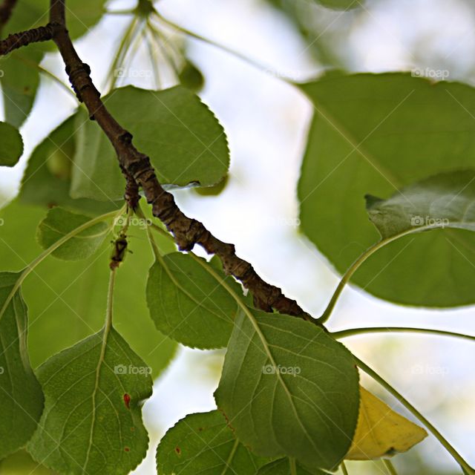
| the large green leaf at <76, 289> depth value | 34.6 centimeters |
